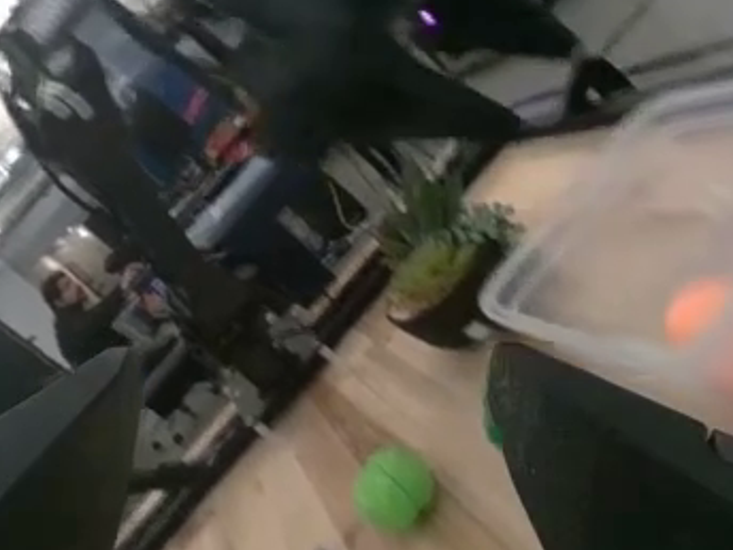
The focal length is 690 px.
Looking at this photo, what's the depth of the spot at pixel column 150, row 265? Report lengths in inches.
25.9 inches
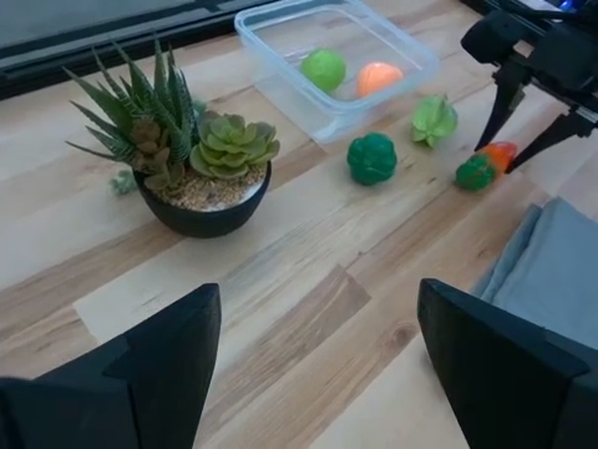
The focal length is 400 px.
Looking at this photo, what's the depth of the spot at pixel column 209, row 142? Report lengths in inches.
11.2 inches
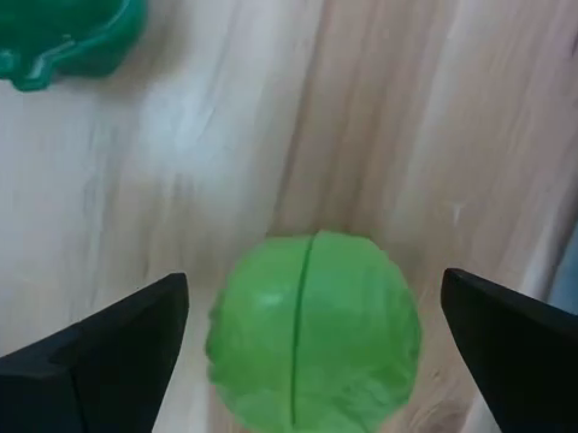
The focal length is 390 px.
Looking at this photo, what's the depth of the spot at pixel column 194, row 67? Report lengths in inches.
4.0 inches
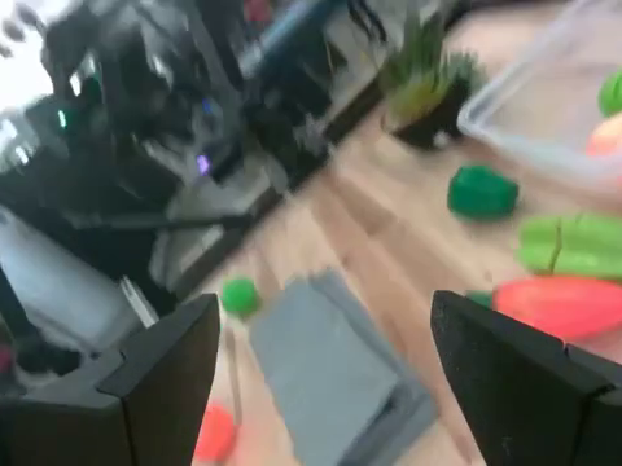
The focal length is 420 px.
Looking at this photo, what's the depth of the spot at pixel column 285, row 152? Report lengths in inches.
29.0 inches
